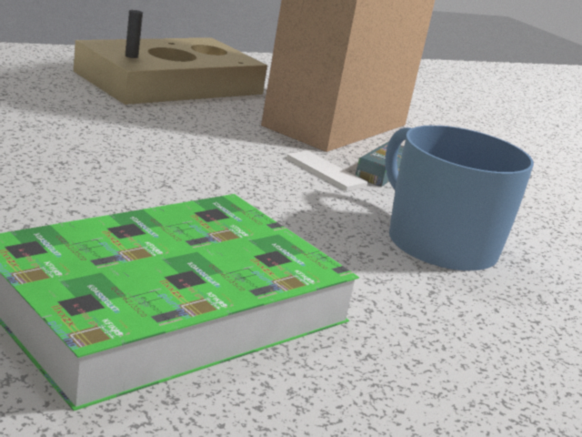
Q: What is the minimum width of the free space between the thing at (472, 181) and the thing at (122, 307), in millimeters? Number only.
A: 106
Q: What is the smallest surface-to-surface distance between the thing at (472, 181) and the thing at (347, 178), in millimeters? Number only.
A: 33
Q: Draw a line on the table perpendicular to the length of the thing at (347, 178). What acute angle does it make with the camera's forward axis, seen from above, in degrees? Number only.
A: 47
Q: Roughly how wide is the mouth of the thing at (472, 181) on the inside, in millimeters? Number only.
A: 90
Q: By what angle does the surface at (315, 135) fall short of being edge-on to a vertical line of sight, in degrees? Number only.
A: 0
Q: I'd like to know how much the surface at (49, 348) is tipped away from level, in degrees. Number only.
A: 90
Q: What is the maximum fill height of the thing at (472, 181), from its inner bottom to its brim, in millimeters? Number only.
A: 76
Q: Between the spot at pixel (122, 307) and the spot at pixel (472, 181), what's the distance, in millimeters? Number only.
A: 266
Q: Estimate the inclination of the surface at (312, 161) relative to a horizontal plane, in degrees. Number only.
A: 1
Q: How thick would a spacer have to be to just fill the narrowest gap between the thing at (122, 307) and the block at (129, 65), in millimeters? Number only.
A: 272
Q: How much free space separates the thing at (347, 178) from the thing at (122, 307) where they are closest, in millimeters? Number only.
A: 148
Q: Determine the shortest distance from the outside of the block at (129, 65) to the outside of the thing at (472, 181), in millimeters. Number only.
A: 254
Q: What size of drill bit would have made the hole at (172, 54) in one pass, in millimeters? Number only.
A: 51
